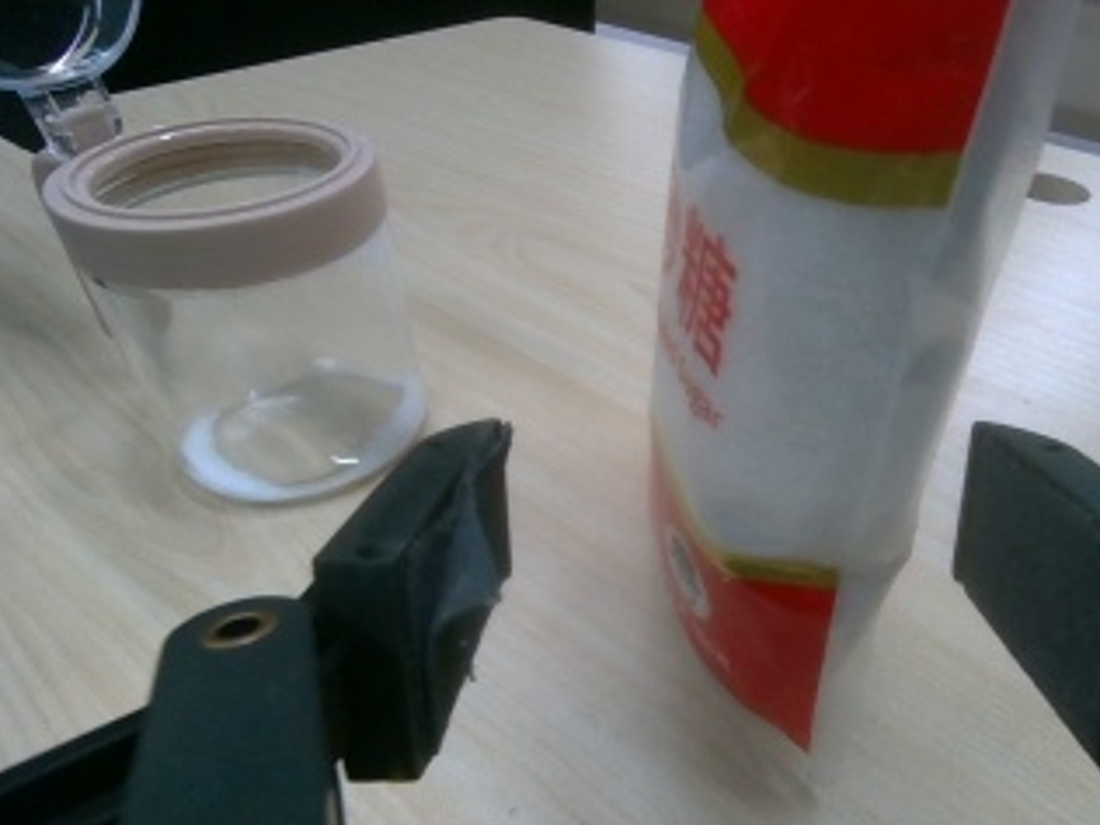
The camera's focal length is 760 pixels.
For it to be horizontally centred in the picture, the jar would have to travel to the right.
To place the pouch at the jar, the robot would have to move it horizontally to the left in the image.
toward the jar, the camera-relative depth direction for the pouch: farther
